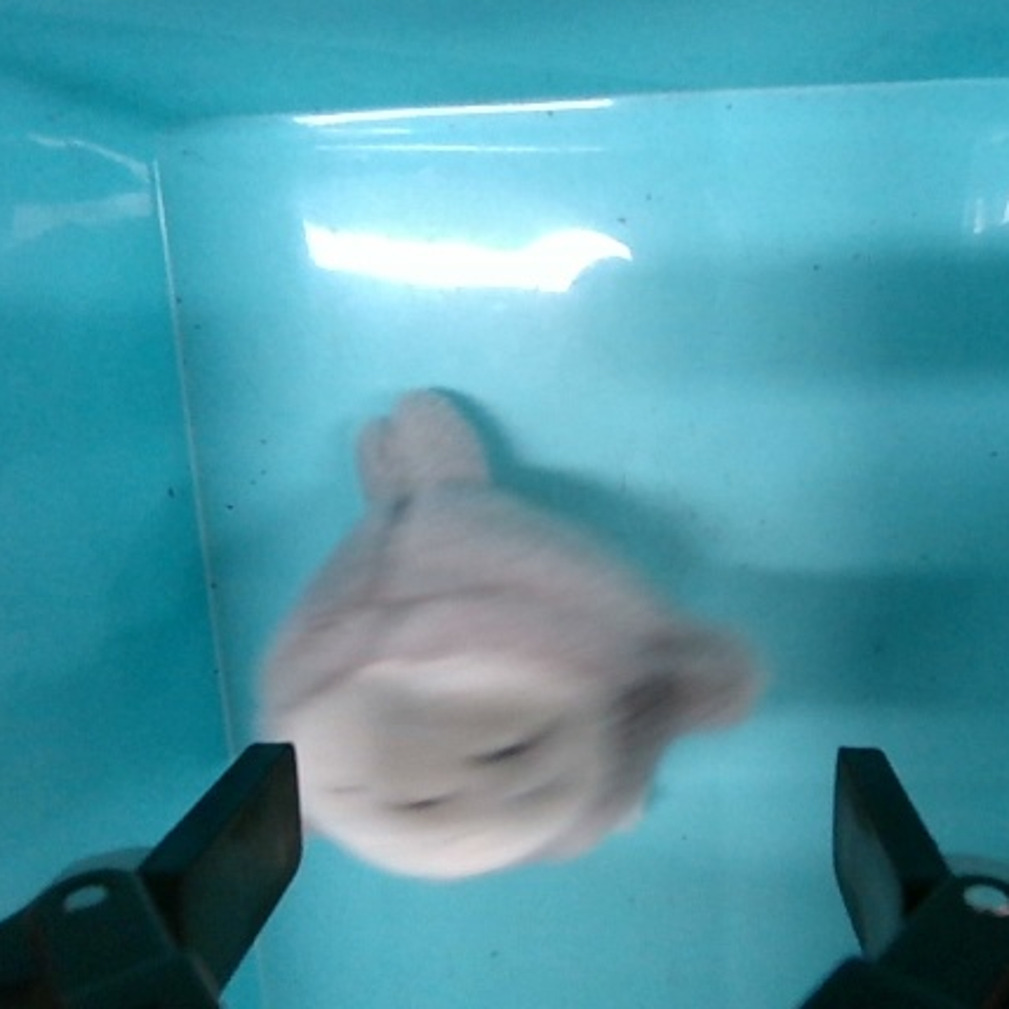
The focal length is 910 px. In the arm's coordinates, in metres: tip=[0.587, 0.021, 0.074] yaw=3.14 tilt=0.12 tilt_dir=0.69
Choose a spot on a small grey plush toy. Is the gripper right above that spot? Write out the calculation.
Small grey plush toy: pixel (483, 690)
Where the gripper would land: (591, 711)
Gap right in the picture ≈ -0.022 m
Gap up in the picture ≈ 0.007 m
Picture right, in the arm's axes = (cos(yaw), sin(yaw)) = (cos(3.14), sin(3.14)) = (-1.000, 0.002)
Picture up, in the arm's axes = (-sin(yaw), cos(yaw)) = (-0.002, -1.000)
Move = gap right * picture right + gap up * picture up = -0.022 * (-1.000, 0.002) + 0.007 * (-0.002, -1.000) = (0.022, -0.007) m
New position = tip + move = (0.587, 0.021) + (0.022, -0.007) = (0.609, 0.014) m
Distance to move = sqrt(0.022^2 + (-0.007)^2) = 0.023 m
Lined up (within 0.02 m)? 0.023 >= 0.02, so no
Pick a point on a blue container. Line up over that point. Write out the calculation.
Blue container: pixel (880, 245)
Where the gripper would land: (591, 711)
Gap right in the picture ≈ 0.067 m
Gap up in the picture ≈ 0.100 m
Picture right, in the arm's axes = (cos(yaw), sin(yaw)) = (cos(3.14), sin(3.14)) = (-1.000, 0.002)
Picture up, in the arm's axes = (-sin(yaw), cos(yaw)) = (-0.002, -1.000)
Move = gap right * picture right + gap up * picture up = 0.067 * (-1.000, 0.002) + 0.100 * (-0.002, -1.000) = (-0.067, -0.100) m
New position = tip + move = (0.587, 0.021) + (-0.067, -0.100) = (0.520, -0.079) m
Distance to move = sqrt((-0.067)^2 + (-0.100)^2) = 0.120 m
Already lined up (within 0.02 m)? 0.120 >= 0.02, so no
